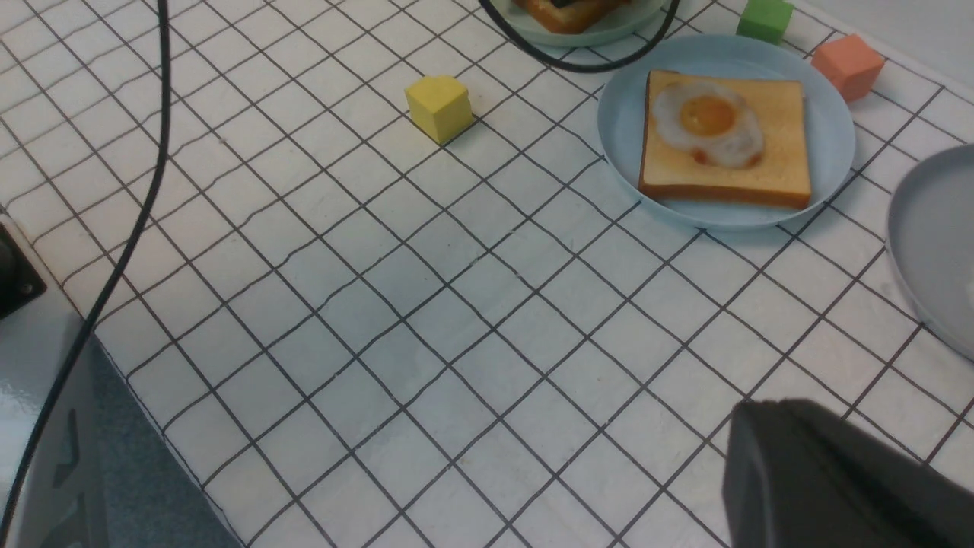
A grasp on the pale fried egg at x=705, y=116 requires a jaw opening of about 7.8 centimetres.
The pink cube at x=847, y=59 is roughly 4.7 centimetres across.
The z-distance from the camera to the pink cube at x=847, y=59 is 52.3 centimetres.
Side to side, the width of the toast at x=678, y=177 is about 11.5 centimetres.
